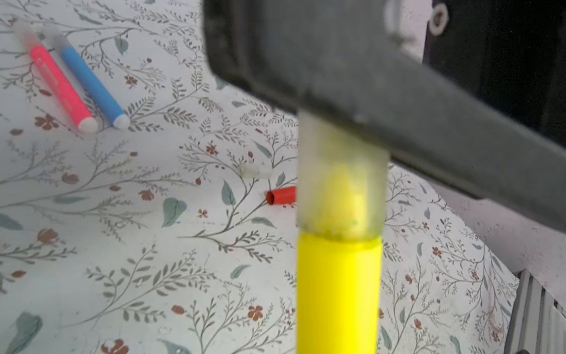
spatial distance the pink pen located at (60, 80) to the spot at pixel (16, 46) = 6.5 cm
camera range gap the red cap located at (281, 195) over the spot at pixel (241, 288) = 8.0 cm
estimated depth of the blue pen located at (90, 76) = 37.5 cm
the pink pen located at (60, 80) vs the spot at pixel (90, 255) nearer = the spot at pixel (90, 255)
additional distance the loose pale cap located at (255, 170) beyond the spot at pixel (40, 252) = 15.1 cm
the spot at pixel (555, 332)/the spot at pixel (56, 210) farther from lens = the spot at pixel (555, 332)
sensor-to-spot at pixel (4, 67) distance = 35.4 cm
